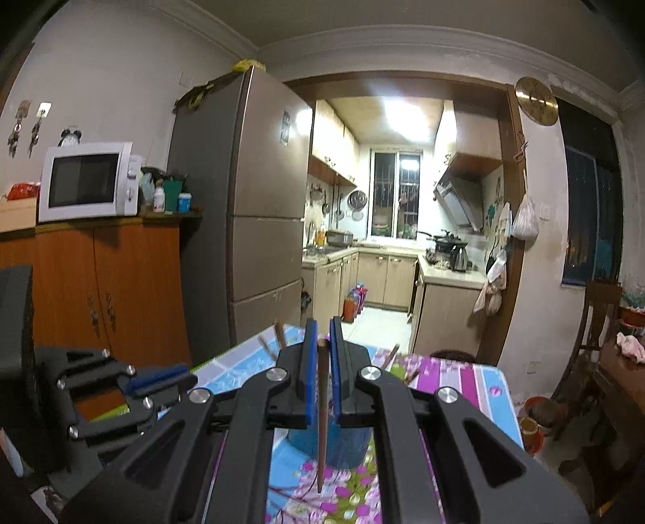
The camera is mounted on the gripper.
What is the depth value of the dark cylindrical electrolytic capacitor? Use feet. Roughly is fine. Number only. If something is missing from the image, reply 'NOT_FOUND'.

NOT_FOUND

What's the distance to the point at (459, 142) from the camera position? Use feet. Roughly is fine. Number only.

4

